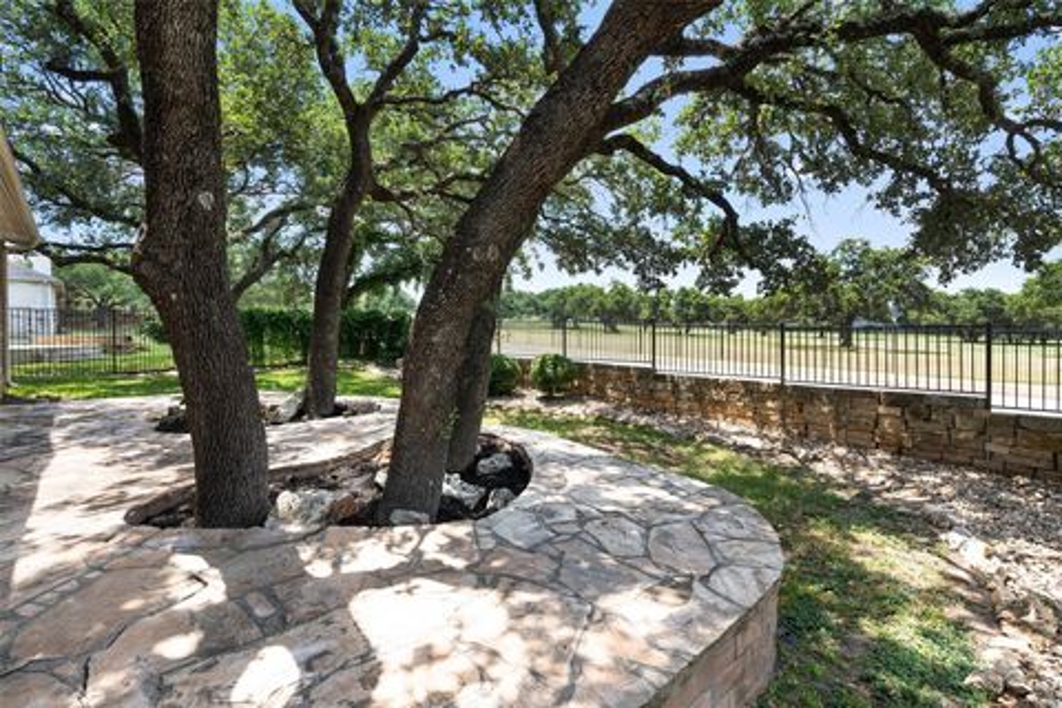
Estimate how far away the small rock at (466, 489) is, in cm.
405.5
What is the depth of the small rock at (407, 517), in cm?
338.5
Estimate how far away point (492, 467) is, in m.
4.730
